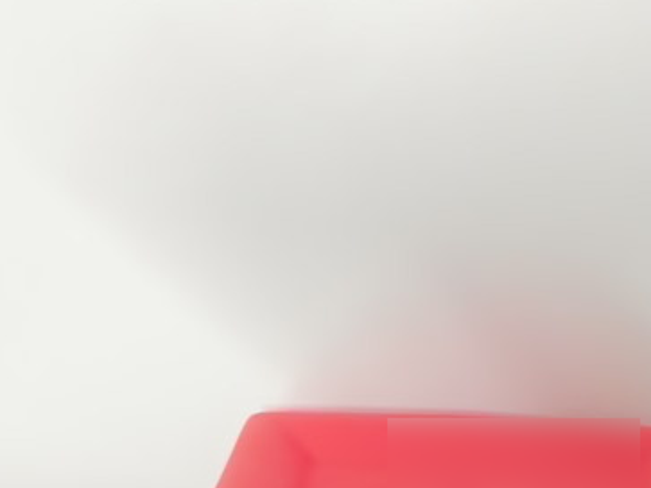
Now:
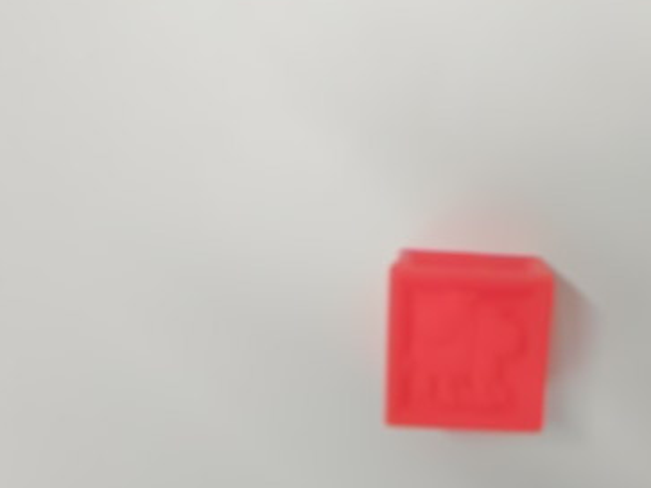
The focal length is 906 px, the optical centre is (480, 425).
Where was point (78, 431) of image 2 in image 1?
out of view
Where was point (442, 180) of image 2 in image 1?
[378, 207]
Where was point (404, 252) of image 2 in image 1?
[262, 430]
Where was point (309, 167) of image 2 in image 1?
out of view
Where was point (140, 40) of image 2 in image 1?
out of view
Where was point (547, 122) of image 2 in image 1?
out of view
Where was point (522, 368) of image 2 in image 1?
out of view
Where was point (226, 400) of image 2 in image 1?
out of view
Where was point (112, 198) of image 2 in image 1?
out of view
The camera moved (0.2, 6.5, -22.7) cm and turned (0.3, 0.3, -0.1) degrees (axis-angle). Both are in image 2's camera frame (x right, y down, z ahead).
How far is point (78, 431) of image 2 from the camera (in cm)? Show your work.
Match in image 1: out of view, so can't triangulate
Estimated depth ≈ 35.9 cm
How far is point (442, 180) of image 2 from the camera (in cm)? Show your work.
Match in image 1: (378, 207)
Lens distortion: small
Without the rotation = (378, 207) rotated by (-0.3, -0.3, 0.1) degrees = (374, 212)
Parallax in x = 374 - 442 = -68 px
Pixels from centre = 374 - 480 = -106 px
Depth = (focal length × move right - pixels from centre × move ahead) / parallax = (906 × 0.2 - (-106) × (-22.7)) / (-68) = (181.2 - 2406.2) / (-68) = -2225 / (-68) = 32.7 cm
